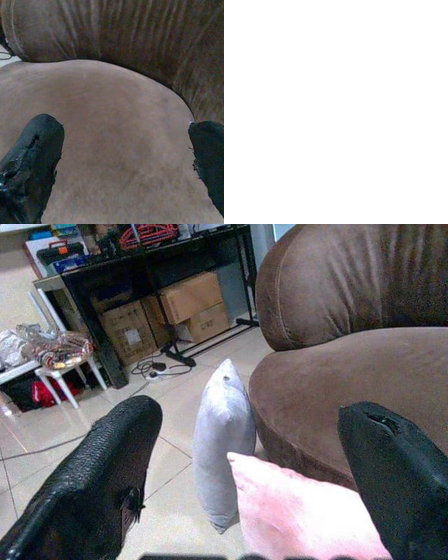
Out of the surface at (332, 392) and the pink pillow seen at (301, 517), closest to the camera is the pink pillow seen at (301, 517).
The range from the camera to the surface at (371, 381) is 50 cm.
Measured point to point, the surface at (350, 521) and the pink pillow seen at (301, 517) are 6 cm apart.
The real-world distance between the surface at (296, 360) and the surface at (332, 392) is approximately 17 cm.
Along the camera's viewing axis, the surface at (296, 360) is 66 cm out.
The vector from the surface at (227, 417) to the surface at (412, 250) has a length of 59 cm.
